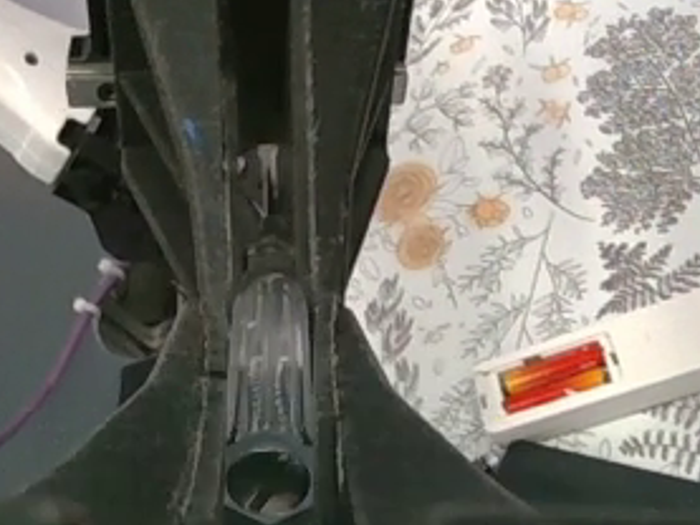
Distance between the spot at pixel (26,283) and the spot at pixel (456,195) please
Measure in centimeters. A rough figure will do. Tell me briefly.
Roughly 31 cm in a straight line.
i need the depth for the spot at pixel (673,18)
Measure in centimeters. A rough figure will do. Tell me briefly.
The depth is 53 cm.
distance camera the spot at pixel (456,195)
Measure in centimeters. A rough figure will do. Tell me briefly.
That's 53 cm.
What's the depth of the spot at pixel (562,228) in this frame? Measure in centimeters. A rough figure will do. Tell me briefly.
49 cm, roughly.
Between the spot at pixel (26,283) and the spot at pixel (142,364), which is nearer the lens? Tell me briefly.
The spot at pixel (142,364), it seems.
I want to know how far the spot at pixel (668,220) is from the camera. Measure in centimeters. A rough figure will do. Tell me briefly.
That's 46 cm.
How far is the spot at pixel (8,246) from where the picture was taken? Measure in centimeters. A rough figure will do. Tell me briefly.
Looks like 70 cm.
